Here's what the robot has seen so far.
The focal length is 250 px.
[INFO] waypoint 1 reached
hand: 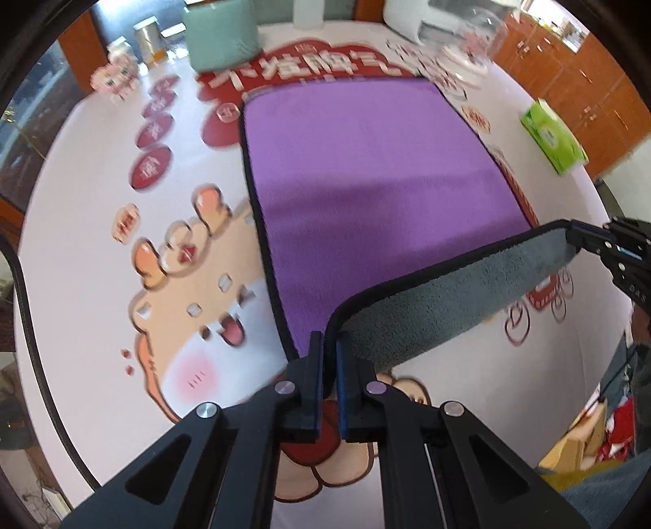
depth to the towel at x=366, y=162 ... 8.4 inches
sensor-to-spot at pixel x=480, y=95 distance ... 11.9 inches
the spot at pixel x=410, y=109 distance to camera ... 9.7 inches
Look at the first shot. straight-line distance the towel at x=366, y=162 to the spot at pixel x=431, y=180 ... 2.7 inches
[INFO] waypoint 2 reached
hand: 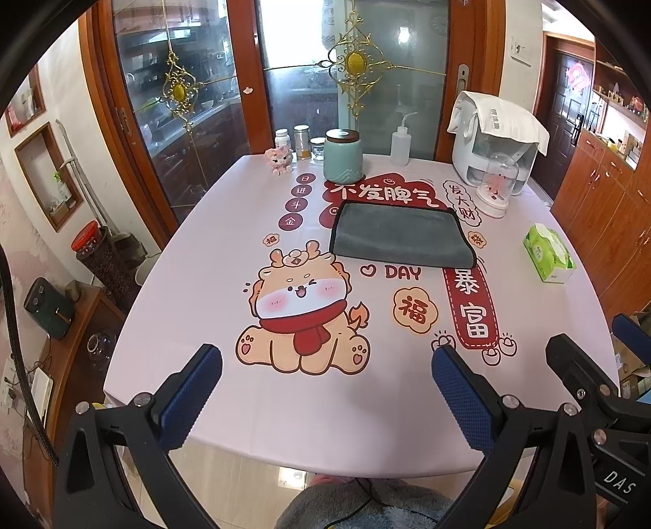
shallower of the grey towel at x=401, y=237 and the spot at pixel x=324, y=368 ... The spot at pixel x=324, y=368
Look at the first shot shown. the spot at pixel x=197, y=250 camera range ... 7.2 inches
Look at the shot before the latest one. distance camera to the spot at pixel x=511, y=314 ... 7.5 inches
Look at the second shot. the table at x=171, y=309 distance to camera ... 16.8 inches
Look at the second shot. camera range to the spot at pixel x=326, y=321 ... 15.8 inches
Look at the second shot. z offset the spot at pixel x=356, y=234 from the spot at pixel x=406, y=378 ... 6.5 inches
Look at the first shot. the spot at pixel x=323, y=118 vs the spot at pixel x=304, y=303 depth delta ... 2.0 inches
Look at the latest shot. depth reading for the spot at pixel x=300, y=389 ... 13.0 inches
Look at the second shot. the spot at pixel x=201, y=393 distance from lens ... 3.3 inches
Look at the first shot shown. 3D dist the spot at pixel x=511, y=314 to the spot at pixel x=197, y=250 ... 11.4 inches
